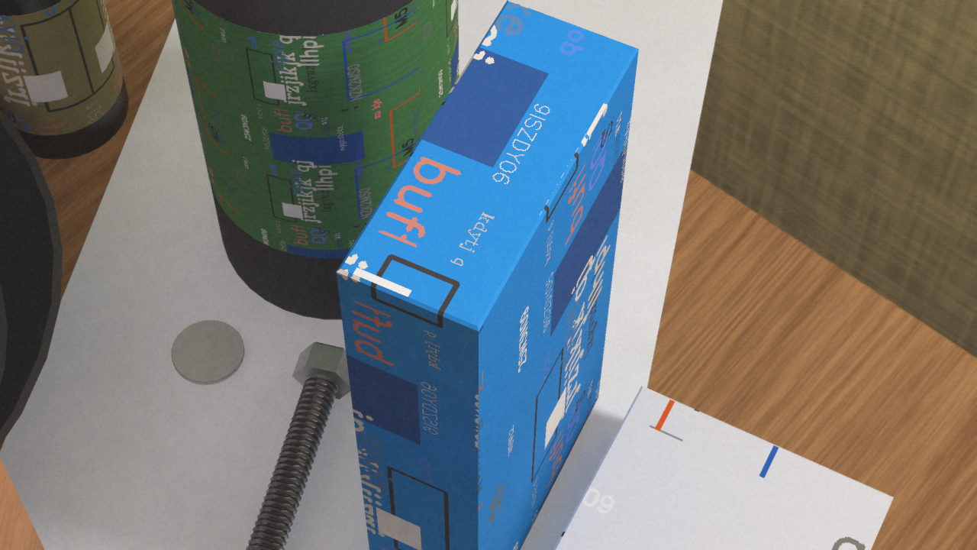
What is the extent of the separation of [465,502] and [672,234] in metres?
0.193

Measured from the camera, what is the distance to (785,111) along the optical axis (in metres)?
0.986

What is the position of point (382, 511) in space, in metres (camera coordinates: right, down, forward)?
(-0.031, 0.070, 0.544)

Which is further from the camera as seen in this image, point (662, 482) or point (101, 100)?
point (101, 100)

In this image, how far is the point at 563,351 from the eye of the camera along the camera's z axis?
1.772ft

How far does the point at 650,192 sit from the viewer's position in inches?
26.84

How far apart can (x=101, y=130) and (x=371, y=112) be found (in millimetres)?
171

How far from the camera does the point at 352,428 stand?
0.628 metres

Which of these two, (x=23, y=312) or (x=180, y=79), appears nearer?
(x=23, y=312)

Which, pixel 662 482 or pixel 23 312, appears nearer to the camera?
pixel 662 482

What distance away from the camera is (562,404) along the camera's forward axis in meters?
0.572

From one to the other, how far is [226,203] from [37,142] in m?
0.104

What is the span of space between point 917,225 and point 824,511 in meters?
0.422

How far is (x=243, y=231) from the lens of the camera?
0.624 metres

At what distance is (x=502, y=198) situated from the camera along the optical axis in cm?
45.0

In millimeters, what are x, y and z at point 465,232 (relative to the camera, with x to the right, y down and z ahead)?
(-6, -10, 444)

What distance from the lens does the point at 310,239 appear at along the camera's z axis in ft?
1.996
